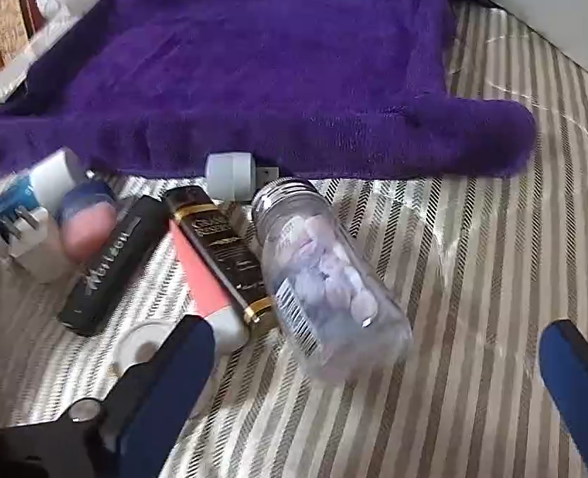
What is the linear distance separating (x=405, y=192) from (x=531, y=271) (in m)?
0.067

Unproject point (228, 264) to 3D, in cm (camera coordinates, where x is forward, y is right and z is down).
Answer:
(17.4, -2.6, 1.0)

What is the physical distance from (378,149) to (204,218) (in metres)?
0.082

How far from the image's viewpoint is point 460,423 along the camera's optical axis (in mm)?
134

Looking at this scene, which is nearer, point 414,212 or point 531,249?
point 531,249

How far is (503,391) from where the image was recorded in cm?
13.5

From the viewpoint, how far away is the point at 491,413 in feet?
0.435

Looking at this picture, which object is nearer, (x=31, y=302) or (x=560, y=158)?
(x=560, y=158)

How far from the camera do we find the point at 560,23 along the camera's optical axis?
0.206 metres

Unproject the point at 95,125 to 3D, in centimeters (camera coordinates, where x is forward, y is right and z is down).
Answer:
(22.7, -11.7, -6.1)

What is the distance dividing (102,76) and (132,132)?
153mm

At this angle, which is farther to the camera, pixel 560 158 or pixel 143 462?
pixel 560 158

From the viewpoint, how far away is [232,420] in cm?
15.4

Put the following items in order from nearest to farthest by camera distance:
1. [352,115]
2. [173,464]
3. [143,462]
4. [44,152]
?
[143,462], [173,464], [352,115], [44,152]

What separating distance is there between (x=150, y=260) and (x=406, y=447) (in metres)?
0.144

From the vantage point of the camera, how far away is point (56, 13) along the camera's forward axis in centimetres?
46.4

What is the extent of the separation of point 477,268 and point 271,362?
9.1 centimetres

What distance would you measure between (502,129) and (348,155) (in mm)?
68

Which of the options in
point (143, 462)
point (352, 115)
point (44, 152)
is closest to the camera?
point (143, 462)

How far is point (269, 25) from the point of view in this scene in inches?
11.90

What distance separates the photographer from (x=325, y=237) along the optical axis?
152 mm

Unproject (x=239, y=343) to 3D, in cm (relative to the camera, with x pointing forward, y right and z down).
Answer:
(16.8, -2.2, 4.1)

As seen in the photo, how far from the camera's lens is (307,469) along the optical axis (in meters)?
0.138
